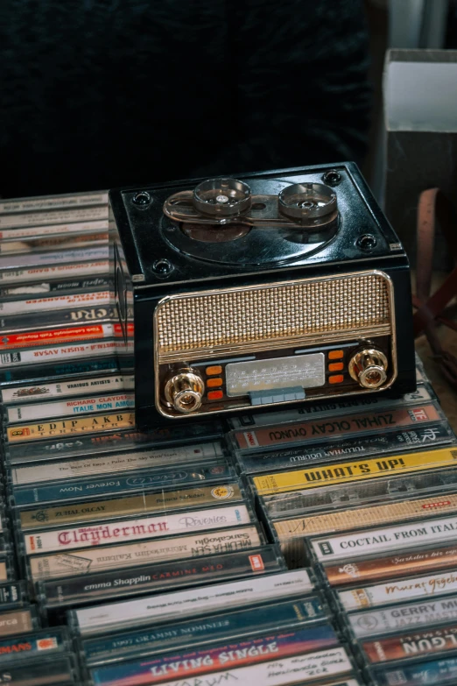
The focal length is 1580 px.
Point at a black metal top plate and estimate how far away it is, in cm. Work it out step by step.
Position in the image: (275, 255)
Endpoints: (123, 239), (388, 223)
Span in the image = sqrt((388 - 123)^2 + (239 - 223)^2) = 265 px
Physical span: about 12.5 cm
Depth = focal length * physical span / span in the image = 1580 * 12.5 / 265 = 74.5 cm
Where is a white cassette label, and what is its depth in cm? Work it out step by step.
Position in the image: (192, 601)
Endpoints: (78, 622), (309, 580)
Span in the image = sqrt((309 - 78)^2 + (622 - 580)^2) = 235 px
Physical span: about 9.9 cm
Depth = focal length * physical span / span in the image = 1580 * 9.9 / 235 = 66.6 cm
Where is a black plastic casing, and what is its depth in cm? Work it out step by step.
Position in the image: (217, 275)
Endpoints: (115, 288), (404, 251)
Span in the image = sqrt((404 - 115)^2 + (288 - 251)^2) = 291 px
Physical span: about 13.5 cm
Depth = focal length * physical span / span in the image = 1580 * 13.5 / 291 = 73.3 cm
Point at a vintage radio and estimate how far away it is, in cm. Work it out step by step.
Position in the image: (259, 292)
Endpoints: (115, 292), (409, 294)
Span in the image = sqrt((409 - 115)^2 + (294 - 292)^2) = 294 px
Physical span: about 13.6 cm
Depth = focal length * physical span / span in the image = 1580 * 13.6 / 294 = 73.1 cm
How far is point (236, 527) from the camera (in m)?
0.70
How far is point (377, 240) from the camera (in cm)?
73.6
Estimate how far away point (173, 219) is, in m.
0.75
